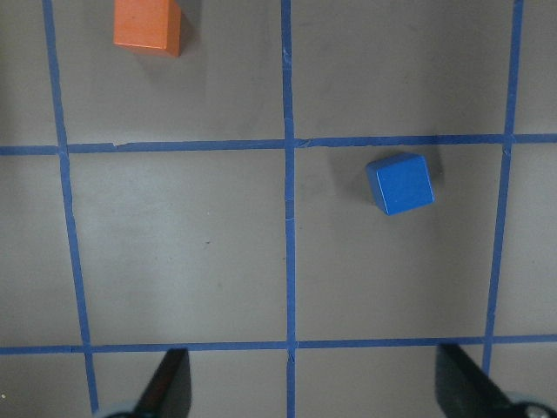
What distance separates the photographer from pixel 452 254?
46.3 cm

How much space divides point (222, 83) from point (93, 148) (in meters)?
0.16

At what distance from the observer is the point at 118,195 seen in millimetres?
446

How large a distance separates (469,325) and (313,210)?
23.5 cm

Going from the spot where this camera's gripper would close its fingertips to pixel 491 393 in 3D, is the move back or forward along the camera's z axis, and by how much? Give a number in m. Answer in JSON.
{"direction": "back", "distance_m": 0.049}

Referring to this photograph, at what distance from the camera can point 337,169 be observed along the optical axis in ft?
1.45

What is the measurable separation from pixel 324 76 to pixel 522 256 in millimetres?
305

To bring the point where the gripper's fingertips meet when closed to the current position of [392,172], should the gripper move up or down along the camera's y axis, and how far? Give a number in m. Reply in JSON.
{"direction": "up", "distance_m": 0.093}

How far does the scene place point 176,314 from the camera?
476mm

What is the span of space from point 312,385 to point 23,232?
38.3cm

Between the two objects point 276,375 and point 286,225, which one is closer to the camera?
point 286,225

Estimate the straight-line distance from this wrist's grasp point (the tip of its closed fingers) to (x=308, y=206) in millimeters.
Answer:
297

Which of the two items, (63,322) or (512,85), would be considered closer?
(512,85)

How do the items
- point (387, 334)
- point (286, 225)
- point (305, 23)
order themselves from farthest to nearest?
point (387, 334) > point (286, 225) > point (305, 23)

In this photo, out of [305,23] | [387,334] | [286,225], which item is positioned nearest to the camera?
[305,23]

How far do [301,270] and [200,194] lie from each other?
143mm

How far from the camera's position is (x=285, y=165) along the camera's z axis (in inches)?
17.35

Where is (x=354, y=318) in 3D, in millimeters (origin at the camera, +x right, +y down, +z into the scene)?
(88, 129, 478)

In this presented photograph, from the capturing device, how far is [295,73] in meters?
0.42

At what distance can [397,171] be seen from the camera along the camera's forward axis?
394mm

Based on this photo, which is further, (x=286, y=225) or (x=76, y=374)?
(x=76, y=374)

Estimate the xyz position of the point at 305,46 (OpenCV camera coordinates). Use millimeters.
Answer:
(26, -167, 416)

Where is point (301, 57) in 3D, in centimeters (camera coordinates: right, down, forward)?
(2.2, -15.6, 41.8)

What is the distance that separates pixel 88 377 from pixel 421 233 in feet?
1.42

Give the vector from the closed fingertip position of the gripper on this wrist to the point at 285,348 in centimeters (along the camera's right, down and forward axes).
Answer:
(-0.5, 11.0, 32.6)

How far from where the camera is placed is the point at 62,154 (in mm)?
436

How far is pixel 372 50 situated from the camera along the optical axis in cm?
41.7
